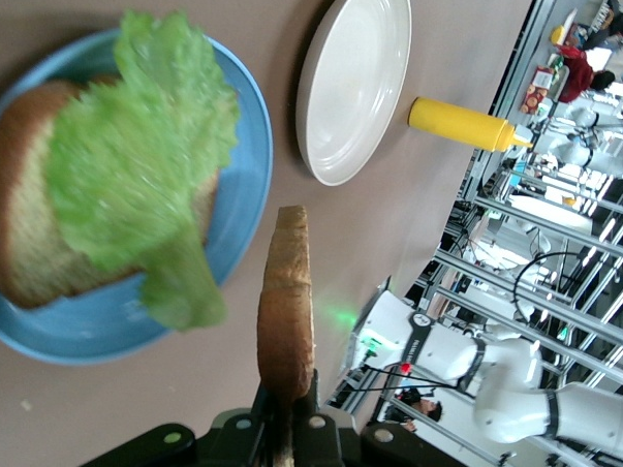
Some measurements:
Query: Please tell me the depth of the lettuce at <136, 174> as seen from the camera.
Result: 17.7 cm
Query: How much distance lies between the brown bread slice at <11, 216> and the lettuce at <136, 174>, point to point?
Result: 4.9 cm
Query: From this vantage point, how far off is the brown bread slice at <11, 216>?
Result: 15.6 cm
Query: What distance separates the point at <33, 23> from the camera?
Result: 17.2 cm
